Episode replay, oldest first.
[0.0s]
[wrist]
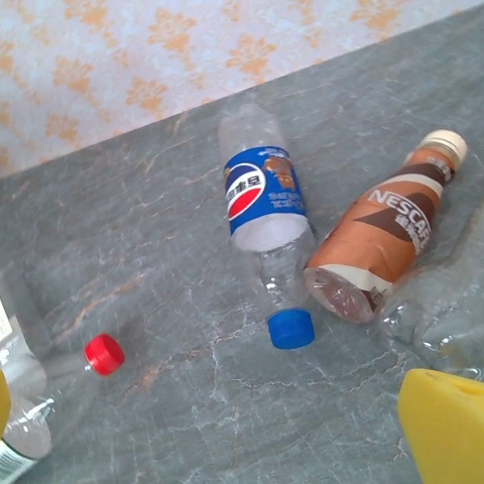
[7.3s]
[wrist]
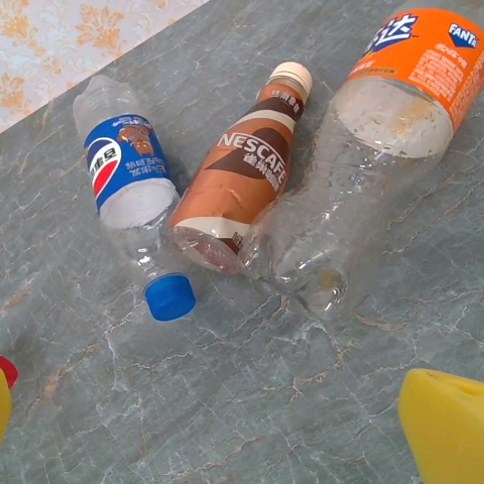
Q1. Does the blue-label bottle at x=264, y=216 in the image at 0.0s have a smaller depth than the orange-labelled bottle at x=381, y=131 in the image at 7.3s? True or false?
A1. False.

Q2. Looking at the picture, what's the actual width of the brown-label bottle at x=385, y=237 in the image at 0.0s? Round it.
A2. 5 cm.

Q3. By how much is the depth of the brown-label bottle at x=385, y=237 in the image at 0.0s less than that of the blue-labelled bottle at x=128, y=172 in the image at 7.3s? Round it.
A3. 4 cm.

